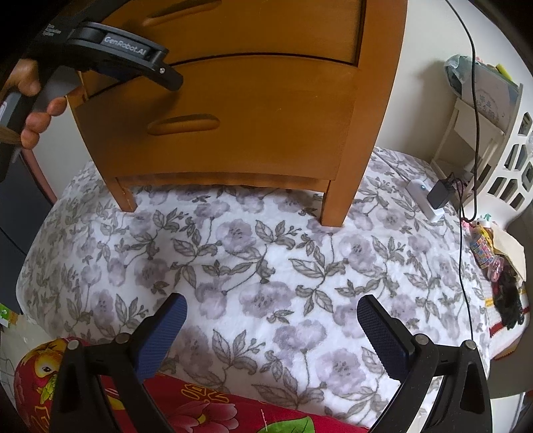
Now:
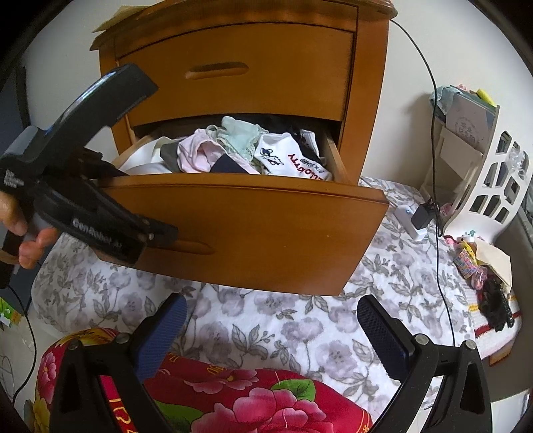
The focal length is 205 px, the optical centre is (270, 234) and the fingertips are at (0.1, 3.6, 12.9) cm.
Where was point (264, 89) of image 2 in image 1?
[243, 25]
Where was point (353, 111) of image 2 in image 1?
[367, 56]
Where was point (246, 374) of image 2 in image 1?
[224, 413]
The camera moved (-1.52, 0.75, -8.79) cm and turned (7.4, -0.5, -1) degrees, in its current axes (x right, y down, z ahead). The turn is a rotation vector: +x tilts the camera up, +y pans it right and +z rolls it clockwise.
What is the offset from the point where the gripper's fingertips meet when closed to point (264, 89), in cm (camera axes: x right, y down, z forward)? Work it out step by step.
Same point in image 1: (243, 25)
Lens distortion: too large to triangulate
Depth by eye ≈ 23.8 cm
Right of the camera ≈ -0.8 cm
Down from the camera ≈ -20.7 cm
From the fingertips = (right, down, depth) - fingertips = (-0.8, -20.7, 23.8) - (0.1, 3.6, 12.9) = (-0.9, -24.3, 10.9) cm
Between the fingers? no
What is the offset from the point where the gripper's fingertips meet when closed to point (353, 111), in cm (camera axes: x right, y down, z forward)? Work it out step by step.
Same point in image 1: (367, 56)
Lens distortion: too large to triangulate
Depth by eye ≈ 23.6 cm
Right of the camera ≈ 11.9 cm
Down from the camera ≈ -17.6 cm
From the fingertips = (right, down, depth) - fingertips = (11.9, -17.6, 23.6) - (0.1, 3.6, 12.9) = (11.8, -21.2, 10.7) cm
Between the fingers? no
